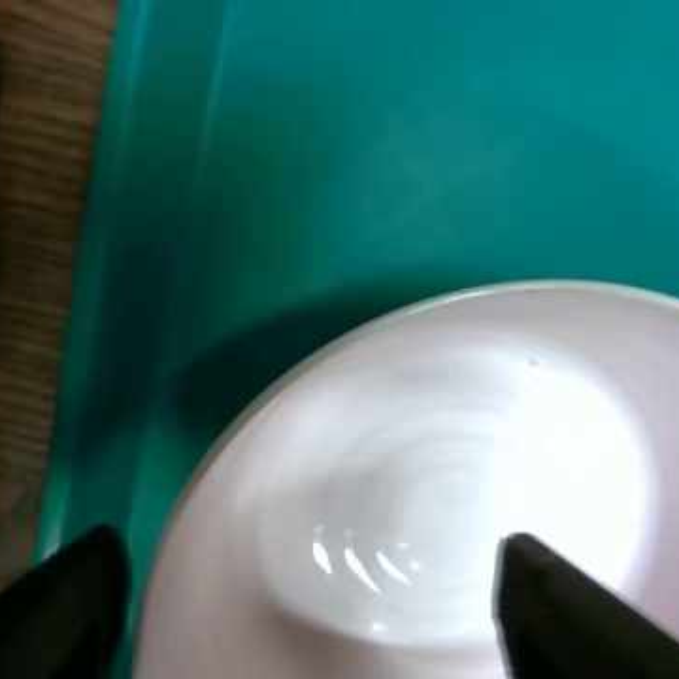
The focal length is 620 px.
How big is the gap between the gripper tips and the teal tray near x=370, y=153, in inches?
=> 3.1 inches, roughly.
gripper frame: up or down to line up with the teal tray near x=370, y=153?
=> Move up.
